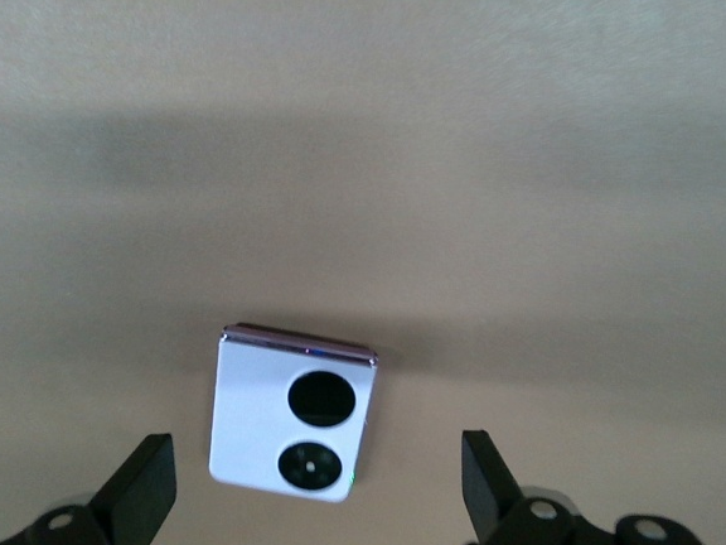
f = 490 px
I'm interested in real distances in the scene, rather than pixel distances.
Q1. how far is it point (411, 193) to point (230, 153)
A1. 8 cm or so.

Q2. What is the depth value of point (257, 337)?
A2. Looks like 22 cm.

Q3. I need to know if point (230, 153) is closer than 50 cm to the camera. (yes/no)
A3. Yes

